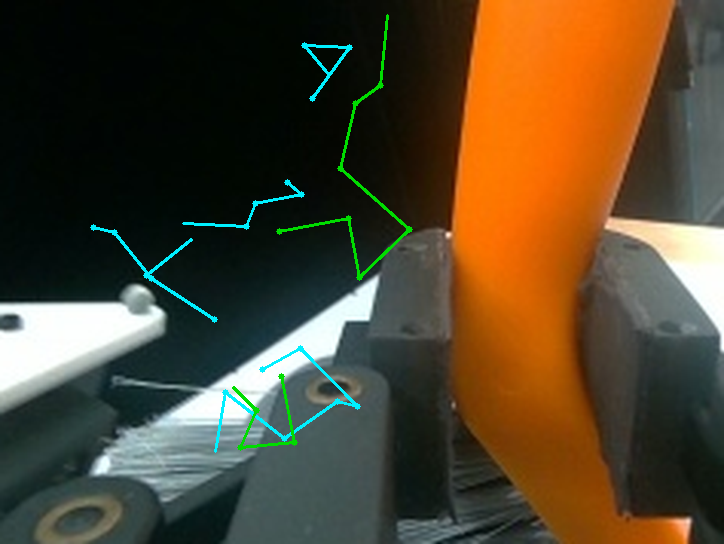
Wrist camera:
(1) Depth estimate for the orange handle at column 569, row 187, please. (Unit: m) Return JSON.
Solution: {"value_m": 0.085}
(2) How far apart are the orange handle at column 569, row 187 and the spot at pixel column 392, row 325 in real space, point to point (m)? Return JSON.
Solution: {"value_m": 0.030}
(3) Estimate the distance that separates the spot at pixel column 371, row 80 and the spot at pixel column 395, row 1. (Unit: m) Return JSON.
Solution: {"value_m": 0.158}
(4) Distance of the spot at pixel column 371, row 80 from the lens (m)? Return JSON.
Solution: {"value_m": 1.202}
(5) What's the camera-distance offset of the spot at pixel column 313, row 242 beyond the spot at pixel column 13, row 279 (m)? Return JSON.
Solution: {"value_m": 0.309}
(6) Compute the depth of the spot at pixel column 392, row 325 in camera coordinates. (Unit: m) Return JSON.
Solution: {"value_m": 0.080}
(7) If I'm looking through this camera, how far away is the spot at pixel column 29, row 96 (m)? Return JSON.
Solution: {"value_m": 0.831}
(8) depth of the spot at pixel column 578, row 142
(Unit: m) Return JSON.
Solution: {"value_m": 0.083}
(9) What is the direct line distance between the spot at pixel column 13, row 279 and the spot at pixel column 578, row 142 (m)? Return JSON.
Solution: {"value_m": 0.876}
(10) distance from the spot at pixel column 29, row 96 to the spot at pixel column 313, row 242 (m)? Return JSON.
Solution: {"value_m": 0.466}
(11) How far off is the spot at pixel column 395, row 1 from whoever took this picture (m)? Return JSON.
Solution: {"value_m": 1.221}
